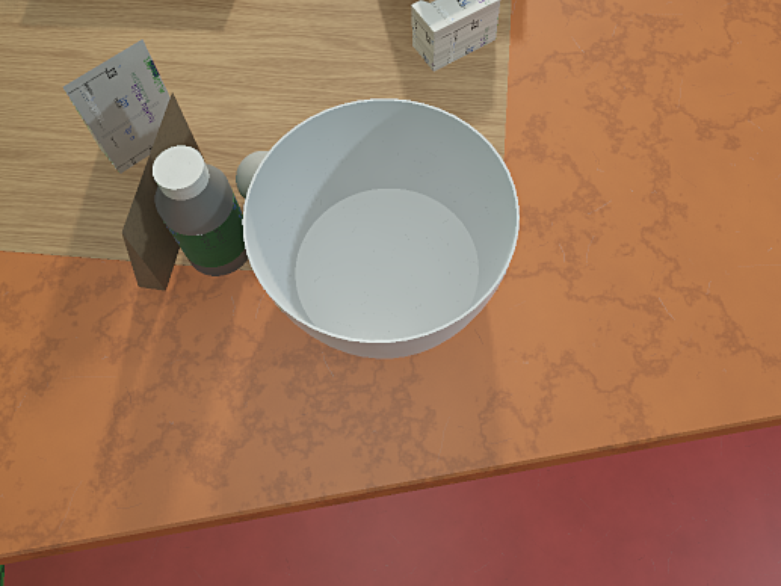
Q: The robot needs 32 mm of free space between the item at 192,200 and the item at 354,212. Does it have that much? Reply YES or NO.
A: NO
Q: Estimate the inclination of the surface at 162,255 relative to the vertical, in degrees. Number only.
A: 0
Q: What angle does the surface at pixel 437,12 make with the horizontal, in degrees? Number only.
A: 0
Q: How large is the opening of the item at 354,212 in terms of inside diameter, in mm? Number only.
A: 163
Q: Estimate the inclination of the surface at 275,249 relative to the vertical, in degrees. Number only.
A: 15
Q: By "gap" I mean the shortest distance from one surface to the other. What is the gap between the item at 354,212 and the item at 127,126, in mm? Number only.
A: 111
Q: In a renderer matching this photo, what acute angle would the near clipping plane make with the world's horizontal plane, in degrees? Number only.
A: 23
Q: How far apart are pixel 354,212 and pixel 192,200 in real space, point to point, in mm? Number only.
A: 131
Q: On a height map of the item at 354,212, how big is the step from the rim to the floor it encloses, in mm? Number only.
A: 83
